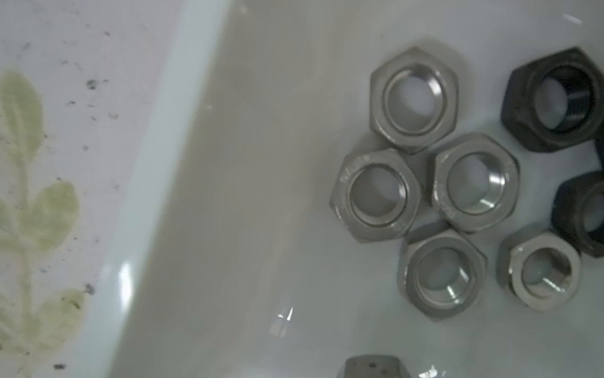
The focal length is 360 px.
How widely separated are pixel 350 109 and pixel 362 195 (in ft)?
0.08

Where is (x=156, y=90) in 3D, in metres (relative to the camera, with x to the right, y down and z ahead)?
(-0.042, -0.027, 0.120)

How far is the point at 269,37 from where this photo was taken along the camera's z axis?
0.11 meters

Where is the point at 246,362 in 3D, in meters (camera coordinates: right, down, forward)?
(-0.017, 0.054, 0.124)

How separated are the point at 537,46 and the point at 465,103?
0.03 meters

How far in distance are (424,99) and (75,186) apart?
0.11 metres

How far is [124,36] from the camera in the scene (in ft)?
0.40

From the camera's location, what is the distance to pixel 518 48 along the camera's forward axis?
9.9 centimetres

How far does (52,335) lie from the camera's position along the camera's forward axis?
135 millimetres

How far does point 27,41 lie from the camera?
0.413 ft

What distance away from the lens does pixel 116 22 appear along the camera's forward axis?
0.395 feet

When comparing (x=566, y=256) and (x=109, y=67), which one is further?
(x=109, y=67)

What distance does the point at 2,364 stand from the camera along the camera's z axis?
0.457 feet

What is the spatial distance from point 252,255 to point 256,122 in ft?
0.13

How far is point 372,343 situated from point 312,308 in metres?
0.02

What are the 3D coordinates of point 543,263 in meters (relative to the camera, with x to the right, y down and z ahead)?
(0.074, 0.021, 0.098)

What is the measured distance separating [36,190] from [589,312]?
18.1cm

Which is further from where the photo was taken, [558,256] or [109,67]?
[109,67]

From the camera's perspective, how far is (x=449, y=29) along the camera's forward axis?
10.2 cm

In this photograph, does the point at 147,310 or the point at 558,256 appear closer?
the point at 558,256

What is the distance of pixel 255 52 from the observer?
11.4cm
